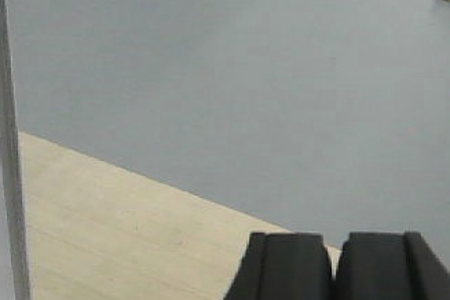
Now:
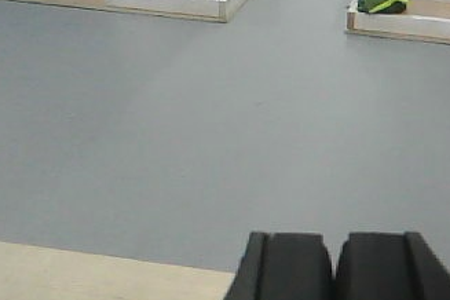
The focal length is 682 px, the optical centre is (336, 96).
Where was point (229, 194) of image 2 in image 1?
[291, 147]
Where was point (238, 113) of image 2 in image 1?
[314, 64]
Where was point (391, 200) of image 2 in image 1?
[446, 184]
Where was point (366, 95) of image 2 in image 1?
[442, 69]
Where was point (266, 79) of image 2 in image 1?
[346, 32]
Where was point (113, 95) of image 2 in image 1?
[199, 23]
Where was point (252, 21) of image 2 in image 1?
out of view
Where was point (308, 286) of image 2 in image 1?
on the gripper
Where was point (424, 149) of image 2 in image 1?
out of view
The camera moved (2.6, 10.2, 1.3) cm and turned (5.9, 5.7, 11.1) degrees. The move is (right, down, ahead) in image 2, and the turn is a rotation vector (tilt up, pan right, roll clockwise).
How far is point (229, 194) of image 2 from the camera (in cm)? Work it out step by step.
In image 1: (291, 147)
Lens distortion: small
Corrected for the turn = (291, 147) rotated by (-5.9, -5.7, -11.1) degrees = (239, 234)
Parallax in y = 234 − 194 = 40 px
Pixels from centre = 234 − 96 = 138 px
Depth = (focal length × move down − pixels from centre × move ahead) ÷ parallax = (682 × 10.2 − 138 × 1.3) ÷ 40 = (6956.4 − 179.4) ÷ 40 = 6777 ÷ 40 = 169.4 cm
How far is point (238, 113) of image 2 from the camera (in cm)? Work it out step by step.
In image 1: (314, 64)
Lens distortion: small
Corrected for the turn = (314, 64) rotated by (-5.9, -5.7, -11.1) degrees = (247, 145)
Parallax in y = 145 − 113 = 32 px
Pixels from centre = 145 − 96 = 49 px
Depth = (focal length × move down − pixels from centre × move ahead) ÷ parallax = (682 × 10.2 − 49 × 1.3) ÷ 32 = (6956.4 − 63.7) ÷ 32 = 6892.7 ÷ 32 = 215.4 cm
